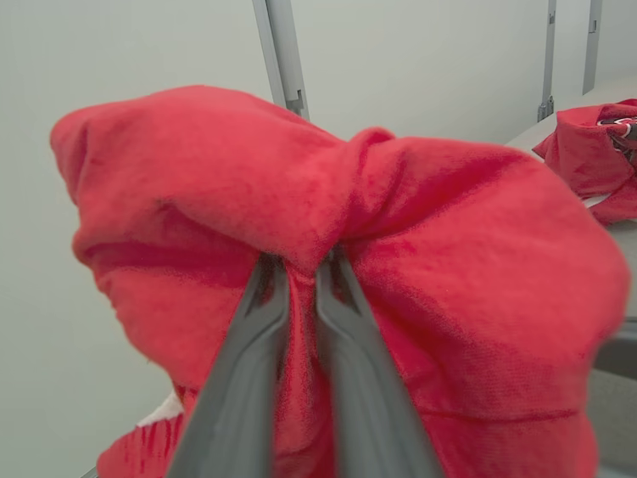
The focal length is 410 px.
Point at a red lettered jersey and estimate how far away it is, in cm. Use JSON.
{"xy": [631, 154], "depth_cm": 40.1}
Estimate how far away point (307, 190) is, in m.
0.095
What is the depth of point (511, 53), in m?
1.231
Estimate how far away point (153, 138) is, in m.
0.109
